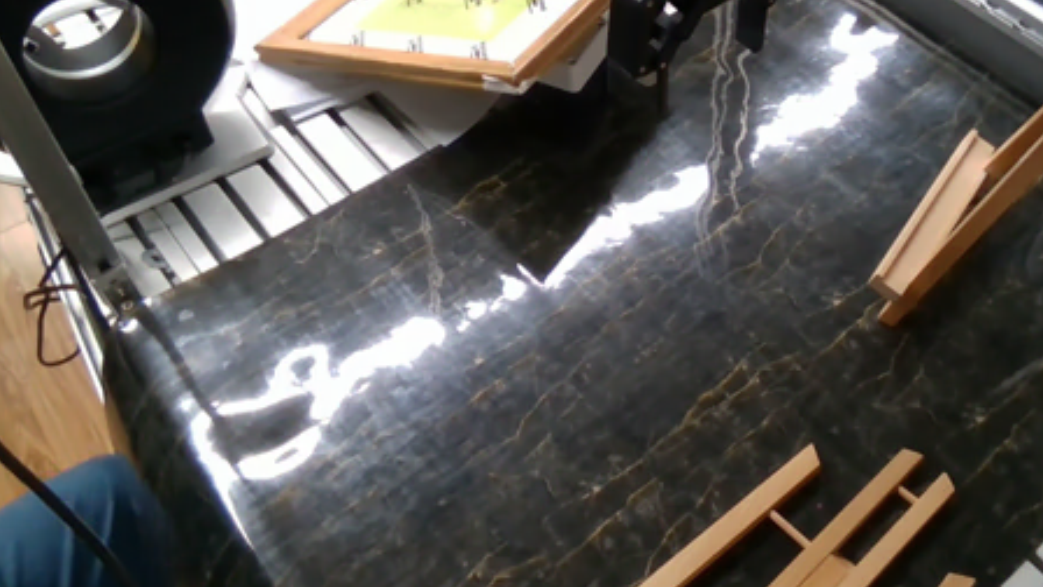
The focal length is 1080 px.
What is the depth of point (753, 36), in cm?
75.4
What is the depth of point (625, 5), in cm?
65.1
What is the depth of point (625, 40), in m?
0.682
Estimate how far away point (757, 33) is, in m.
0.749
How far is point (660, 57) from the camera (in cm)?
68.4
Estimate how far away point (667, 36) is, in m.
0.679
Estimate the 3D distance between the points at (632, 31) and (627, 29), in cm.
0.4
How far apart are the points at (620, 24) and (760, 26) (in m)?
0.124
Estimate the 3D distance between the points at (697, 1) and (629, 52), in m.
0.052
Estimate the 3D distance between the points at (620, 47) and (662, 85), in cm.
4.2
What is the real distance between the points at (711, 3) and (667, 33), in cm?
3.6
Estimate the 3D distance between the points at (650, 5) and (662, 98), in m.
0.084
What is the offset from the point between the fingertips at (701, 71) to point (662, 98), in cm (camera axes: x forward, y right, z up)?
-3.2, -2.7, -2.5
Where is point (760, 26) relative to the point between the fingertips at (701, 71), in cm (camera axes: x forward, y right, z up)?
-0.6, 4.0, 2.9
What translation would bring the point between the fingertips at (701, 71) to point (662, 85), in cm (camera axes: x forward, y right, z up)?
-4.2, -2.7, -1.8
